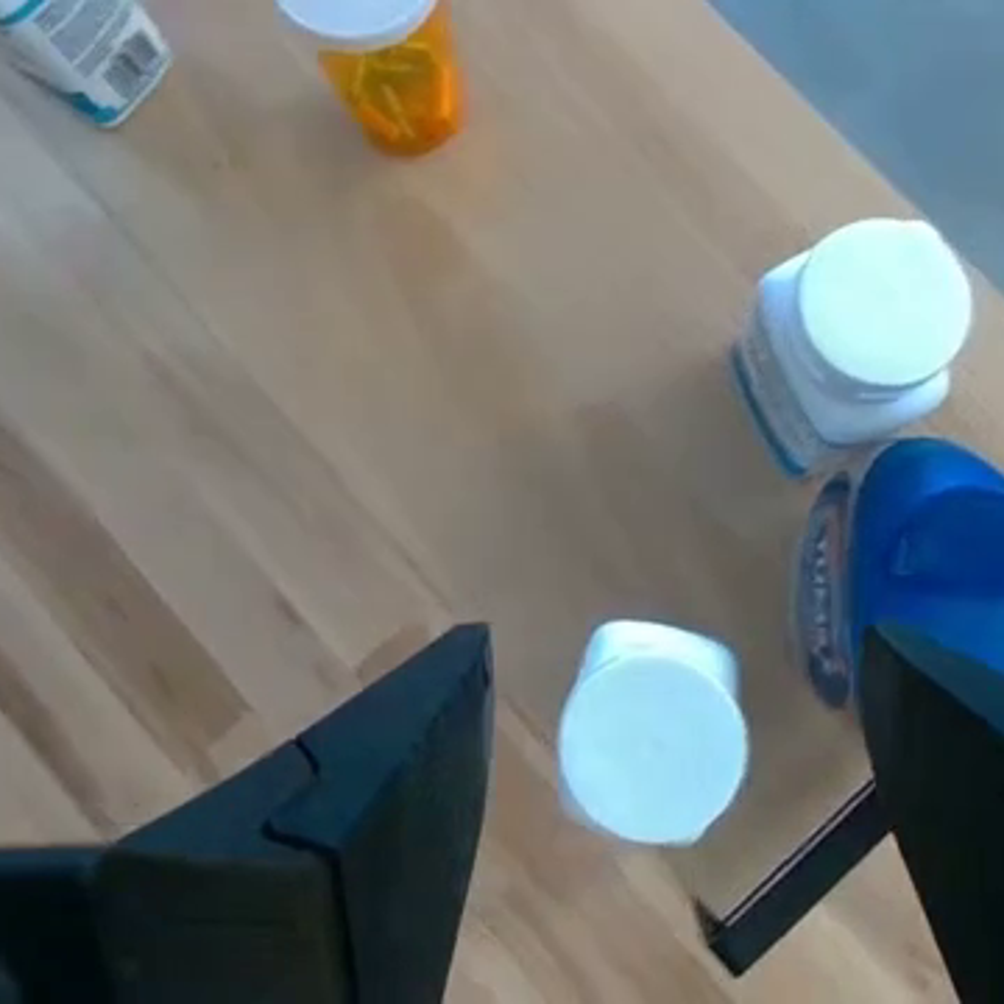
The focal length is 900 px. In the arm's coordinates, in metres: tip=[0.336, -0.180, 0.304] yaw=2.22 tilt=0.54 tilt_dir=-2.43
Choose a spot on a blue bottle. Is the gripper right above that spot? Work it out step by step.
Blue bottle: pixel (924, 556)
Where the gripper would land: (667, 663)
Gap right in the image ≈ 0.053 m
Gap up in the image ≈ 0.022 m
Image right, in the arm's axes = (cos(yaw), sin(yaw)) = (cos(2.22), sin(2.22)) = (-0.605, 0.797)
Image up, in the arm's axes = (-sin(yaw), cos(yaw)) = (-0.797, -0.605)
Move = gap right · image right + gap up · image up = 0.053 · (-0.605, 0.797) + 0.022 · (-0.797, -0.605) = (-0.050, 0.029) m
Target = tip + move = (0.336, -0.180) + (-0.050, 0.029) = (0.286, -0.151) m
Distance to move = √((-0.050)² + 0.029²) = 0.058 m
Lined up (within 0.02 m)? 0.058 ≥ 0.02, so no
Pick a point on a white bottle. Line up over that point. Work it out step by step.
White bottle: pixel (854, 336)
Where the gripper would land: (667, 663)
Gap right in the image ≈ 0.042 m
Gap up in the image ≈ 0.071 m
Image right, in the arm's axes = (cos(yaw), sin(yaw)) = (cos(2.22), sin(2.22)) = (-0.605, 0.797)
Image up, in the arm's axes = (-sin(yaw), cos(yaw)) = (-0.797, -0.605)
Move = gap right · image right + gap up · image up = 0.042 · (-0.605, 0.797) + 0.071 · (-0.797, -0.605) = (-0.082, -0.009) m
Target = tip + move = (0.336, -0.180) + (-0.082, -0.009) = (0.254, -0.189) m
Distance to move = √((-0.082)² + (-0.009)²) = 0.082 m
Lined up before the move (within 0.02 m)? 0.082 ≥ 0.02, so no
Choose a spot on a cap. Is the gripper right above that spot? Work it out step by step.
Cap: pixel (651, 715)
Where the gripper would land: (667, 663)
Gap right in the image ≈ -0.004 m
Gap up in the image ≈ -0.010 m
Image right, in the arm's axes = (cos(yaw), sin(yaw)) = (cos(2.22), sin(2.22)) = (-0.605, 0.797)
Image up, in the arm's axes = (-sin(yaw), cos(yaw)) = (-0.797, -0.605)
Move = gap right · image right + gap up · image up = -0.004 · (-0.605, 0.797) + (-0.010) · (-0.797, -0.605) = (0.010, 0.003) m
Target = tip + move = (0.336, -0.180) + (0.010, 0.003) = (0.346, -0.177) m
Distance to move = √(0.010² + 0.003²) = 0.010 m
Lined up (within 0.02 m)? 0.010 < 0.02, so yes
